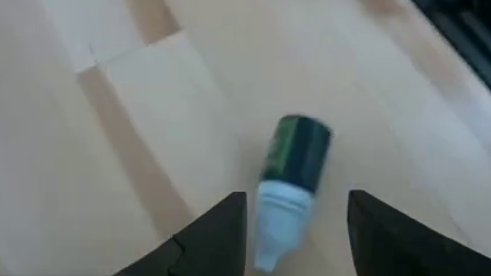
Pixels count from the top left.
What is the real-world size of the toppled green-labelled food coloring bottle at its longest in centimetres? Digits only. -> 5.0
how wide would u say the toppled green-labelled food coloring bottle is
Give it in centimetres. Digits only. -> 1.8
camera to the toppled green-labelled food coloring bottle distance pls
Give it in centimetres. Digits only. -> 11.5
